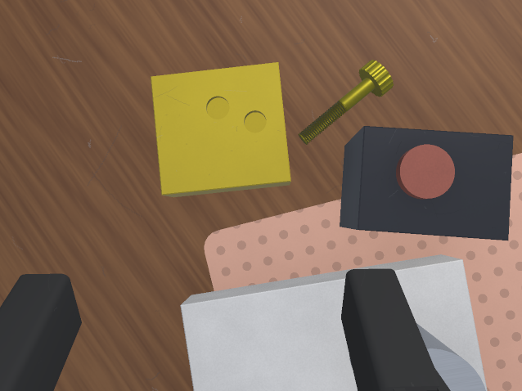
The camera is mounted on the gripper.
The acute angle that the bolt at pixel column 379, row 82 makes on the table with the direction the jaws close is 39 deg.
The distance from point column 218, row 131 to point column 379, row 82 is 8.9 centimeters.
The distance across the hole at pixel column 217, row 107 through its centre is 1.2 centimeters.
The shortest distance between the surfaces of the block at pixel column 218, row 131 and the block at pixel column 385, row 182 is 2.9 centimeters.
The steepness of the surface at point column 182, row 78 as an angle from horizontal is 0 deg.
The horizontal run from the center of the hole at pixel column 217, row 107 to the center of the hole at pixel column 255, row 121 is 2.1 centimeters.
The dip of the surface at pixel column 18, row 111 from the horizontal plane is 0 deg.
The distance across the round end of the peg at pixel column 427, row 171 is 2.3 centimeters.
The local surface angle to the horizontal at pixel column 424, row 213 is 0 deg.
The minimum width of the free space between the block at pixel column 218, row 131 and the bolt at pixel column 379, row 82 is 0.7 centimeters.
